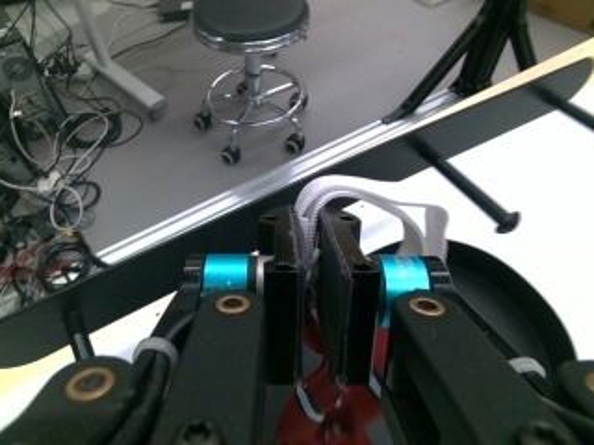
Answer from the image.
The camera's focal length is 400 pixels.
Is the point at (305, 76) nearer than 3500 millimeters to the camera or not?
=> yes
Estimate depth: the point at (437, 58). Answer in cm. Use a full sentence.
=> The camera sees the point at (437, 58) at a depth of 172.1 centimeters.
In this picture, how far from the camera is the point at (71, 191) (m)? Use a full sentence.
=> The point at (71, 191) lies at roughly 1.260 meters from the camera.
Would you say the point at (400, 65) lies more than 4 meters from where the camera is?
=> no
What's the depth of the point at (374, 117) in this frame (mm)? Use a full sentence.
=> The point at (374, 117) appears at a camera distance of 1497 millimeters.
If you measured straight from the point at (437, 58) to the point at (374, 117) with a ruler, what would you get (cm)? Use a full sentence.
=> The direct distance between the point at (437, 58) and the point at (374, 117) works out to 48.3 centimeters.
